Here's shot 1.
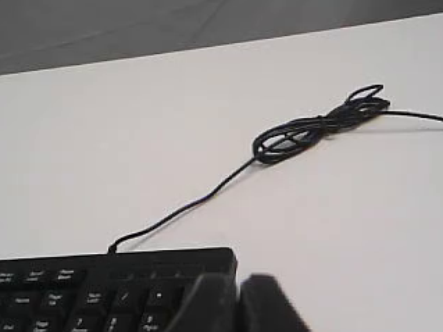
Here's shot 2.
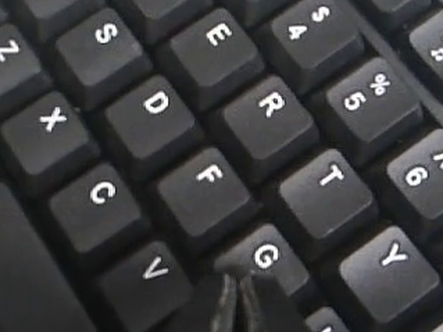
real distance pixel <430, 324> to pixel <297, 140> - 0.042 m
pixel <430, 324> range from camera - 0.124 m
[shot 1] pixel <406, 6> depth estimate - 1.111 m
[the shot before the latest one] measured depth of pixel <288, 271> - 0.396 m
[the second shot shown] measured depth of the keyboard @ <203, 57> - 0.141 m
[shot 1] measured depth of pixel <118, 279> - 0.381 m
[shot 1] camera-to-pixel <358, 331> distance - 0.350 m
